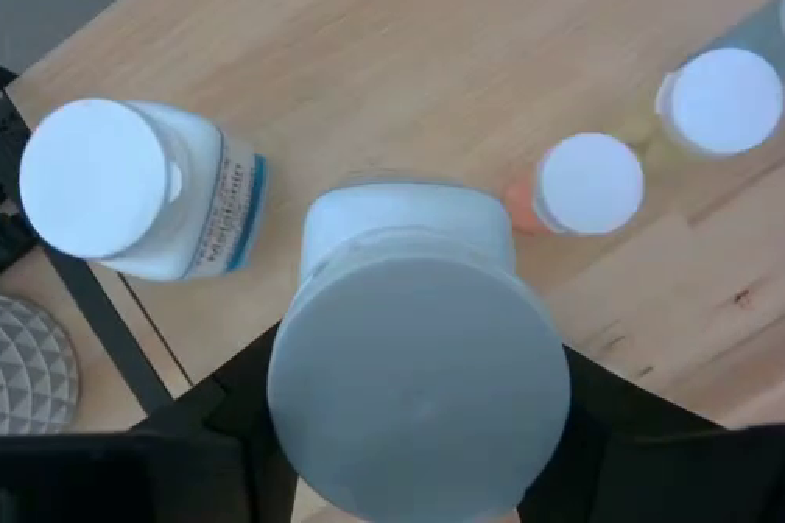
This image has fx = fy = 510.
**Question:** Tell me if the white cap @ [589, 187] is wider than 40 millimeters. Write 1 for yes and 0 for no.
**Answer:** 0

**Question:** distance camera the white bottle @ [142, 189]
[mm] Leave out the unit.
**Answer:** 119

